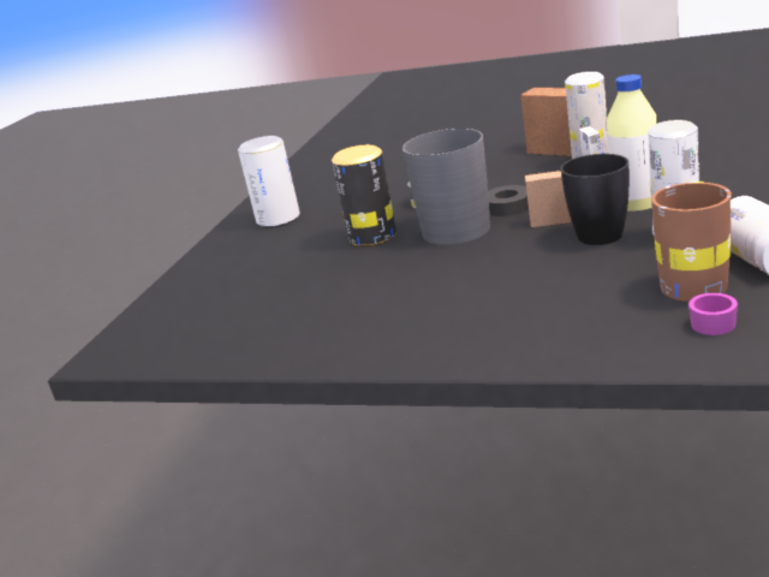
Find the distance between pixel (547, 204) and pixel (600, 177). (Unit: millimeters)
Around 126 mm
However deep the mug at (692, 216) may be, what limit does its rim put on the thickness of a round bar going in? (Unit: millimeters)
Around 69 mm
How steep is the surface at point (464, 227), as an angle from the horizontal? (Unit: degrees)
Around 86 degrees
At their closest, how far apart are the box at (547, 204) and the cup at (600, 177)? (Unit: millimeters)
Around 23 mm
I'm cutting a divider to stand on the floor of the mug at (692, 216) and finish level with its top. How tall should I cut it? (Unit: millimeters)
Around 96 mm
